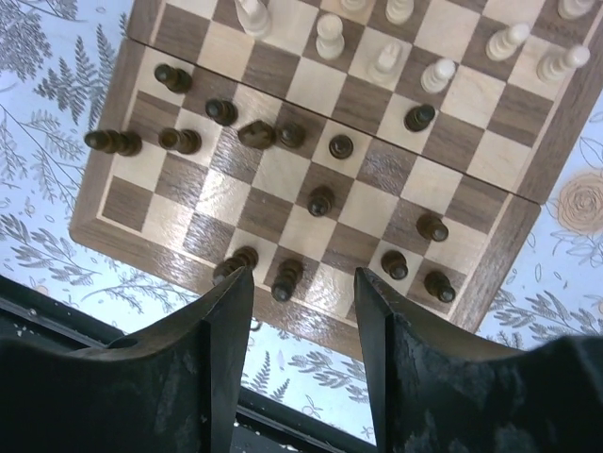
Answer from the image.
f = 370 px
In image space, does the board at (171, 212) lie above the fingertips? Yes.
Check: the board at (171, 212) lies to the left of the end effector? Yes
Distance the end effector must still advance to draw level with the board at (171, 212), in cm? Around 9.1 cm forward.
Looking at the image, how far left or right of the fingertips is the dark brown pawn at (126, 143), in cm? 11.0 cm left, approximately.
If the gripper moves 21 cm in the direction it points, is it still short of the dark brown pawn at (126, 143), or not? No
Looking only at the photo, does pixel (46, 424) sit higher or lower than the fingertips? Pixel (46, 424) is lower in the photo.
